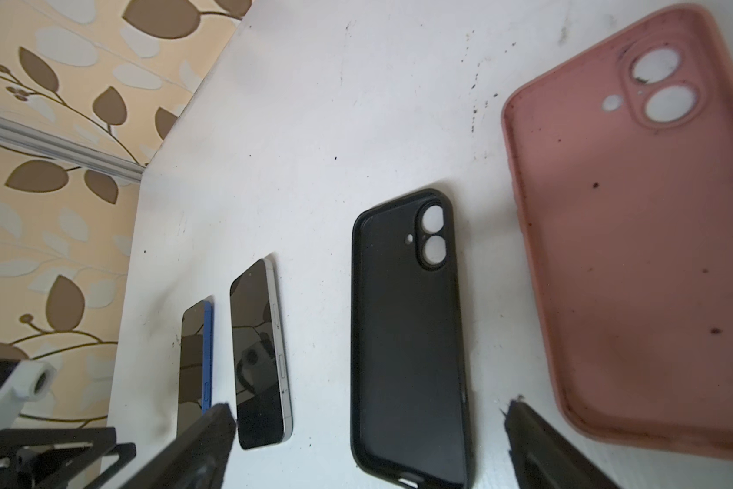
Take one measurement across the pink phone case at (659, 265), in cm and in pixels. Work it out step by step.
Physical size ≈ 15.8 cm
Edge pixels: (619, 32), (691, 452)
Size in pixels = √((691 - 619)² + (452 - 32)²) = 426 px
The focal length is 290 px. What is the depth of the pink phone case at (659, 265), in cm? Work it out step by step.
Depth = focal length × physical size / size in pixels = 290 × 15.8 / 426 = 10.8 cm
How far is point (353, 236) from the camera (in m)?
0.208
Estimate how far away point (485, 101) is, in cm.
17.0
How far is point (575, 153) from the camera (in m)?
0.133
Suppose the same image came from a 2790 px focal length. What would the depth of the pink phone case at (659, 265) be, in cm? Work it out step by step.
Depth = focal length × physical size / size in pixels = 2790 × 15.8 / 426 = 103.5 cm
